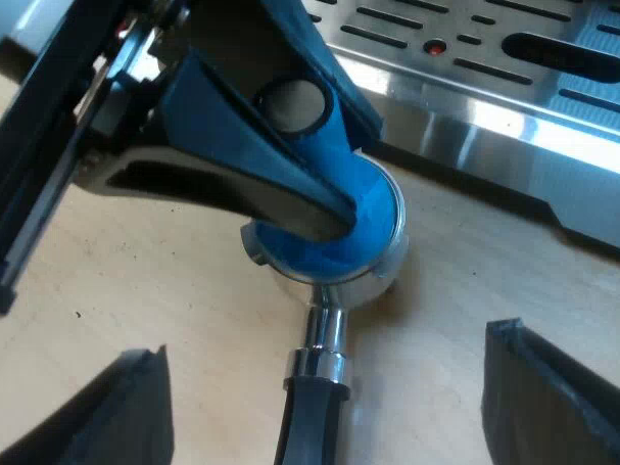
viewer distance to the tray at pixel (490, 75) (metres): 0.280
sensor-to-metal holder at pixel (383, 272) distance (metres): 0.228
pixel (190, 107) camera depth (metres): 0.143
